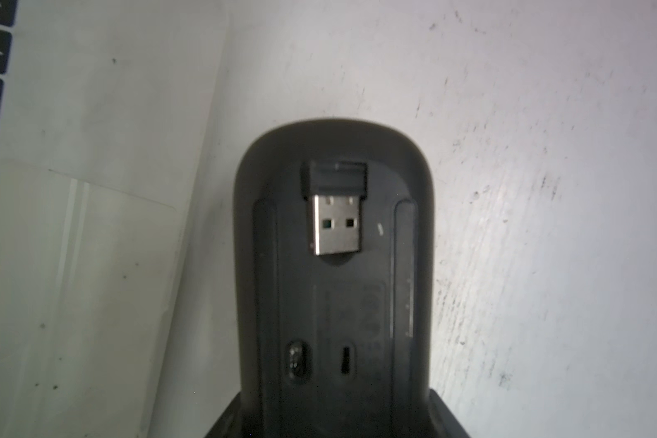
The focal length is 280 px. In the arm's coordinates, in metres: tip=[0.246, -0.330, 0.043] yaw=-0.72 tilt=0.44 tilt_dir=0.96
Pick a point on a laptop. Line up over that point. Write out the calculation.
Laptop: at (82, 85)
Spot straight below the gripper: (341, 402)
Error right in the picture ≈ -0.111 m
Error up in the picture ≈ 0.114 m
Picture right, in the arm's axes = (cos(yaw), sin(yaw)) = (cos(-0.72), sin(-0.72)) = (0.752, -0.659)
Picture up, in the arm's axes = (-sin(yaw), cos(yaw)) = (0.659, 0.752)
Move = error right * picture right + error up * picture up = -0.111 * (0.752, -0.659) + 0.114 * (0.659, 0.752) = (-0.008, 0.159) m
Goal = tip + move = (0.246, -0.330) + (-0.008, 0.159) = (0.238, -0.171) m
Distance to move = sqrt((-0.008)^2 + 0.159^2) = 0.159 m
Already lined up (within 0.02 m)? 0.159 >= 0.02, so no
